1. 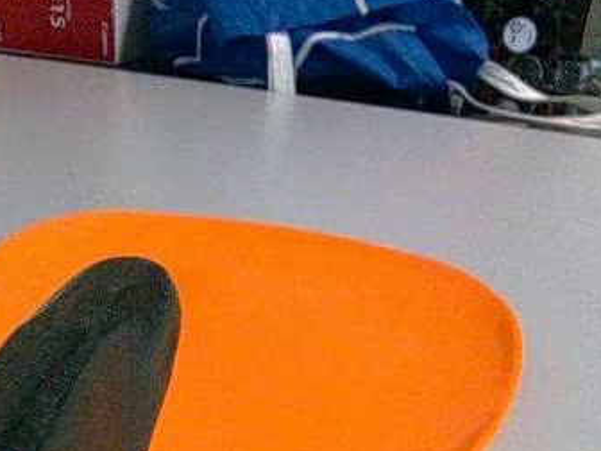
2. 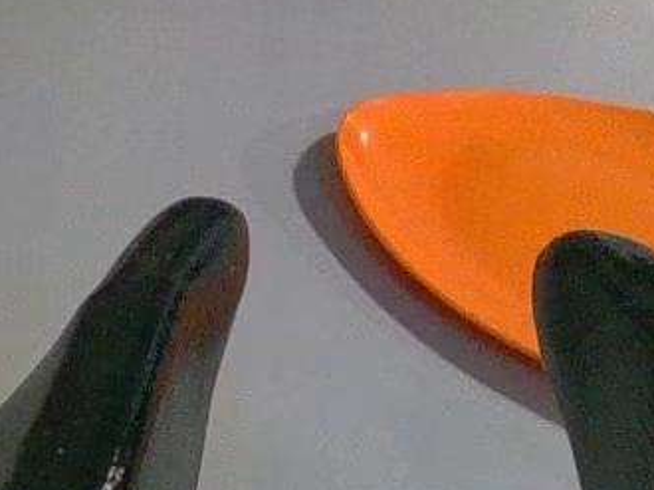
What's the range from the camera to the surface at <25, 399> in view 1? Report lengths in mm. Approx. 67 millimeters.
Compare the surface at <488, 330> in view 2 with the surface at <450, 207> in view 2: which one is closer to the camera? The surface at <488, 330> in view 2.
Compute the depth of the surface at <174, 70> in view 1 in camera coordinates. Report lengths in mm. Approx. 826 millimeters.
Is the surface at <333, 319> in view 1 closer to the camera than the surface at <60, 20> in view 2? Yes.
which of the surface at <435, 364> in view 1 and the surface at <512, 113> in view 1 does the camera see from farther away The surface at <512, 113> in view 1.
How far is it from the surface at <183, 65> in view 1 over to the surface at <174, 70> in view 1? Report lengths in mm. Approx. 19 millimeters.
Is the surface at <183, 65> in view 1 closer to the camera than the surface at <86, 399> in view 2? No.
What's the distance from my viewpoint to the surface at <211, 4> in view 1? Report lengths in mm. Approx. 745 millimeters.
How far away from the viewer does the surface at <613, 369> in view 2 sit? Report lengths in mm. Approx. 83 millimeters.
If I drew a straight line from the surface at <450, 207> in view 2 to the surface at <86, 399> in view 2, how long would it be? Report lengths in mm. Approx. 295 millimeters.
